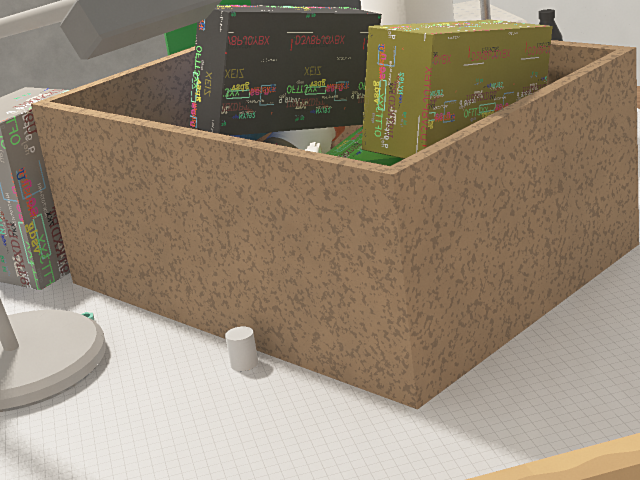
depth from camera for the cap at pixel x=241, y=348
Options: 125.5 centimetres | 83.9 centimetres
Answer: 83.9 centimetres
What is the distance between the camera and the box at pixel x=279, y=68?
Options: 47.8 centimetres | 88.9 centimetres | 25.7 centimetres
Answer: 88.9 centimetres
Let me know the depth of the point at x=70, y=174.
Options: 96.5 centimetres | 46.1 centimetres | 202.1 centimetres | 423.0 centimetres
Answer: 96.5 centimetres
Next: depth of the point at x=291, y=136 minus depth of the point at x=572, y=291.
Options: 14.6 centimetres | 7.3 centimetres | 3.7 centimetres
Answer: 14.6 centimetres
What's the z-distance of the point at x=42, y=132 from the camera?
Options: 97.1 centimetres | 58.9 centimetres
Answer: 97.1 centimetres
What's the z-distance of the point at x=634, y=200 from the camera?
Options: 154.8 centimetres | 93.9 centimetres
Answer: 93.9 centimetres
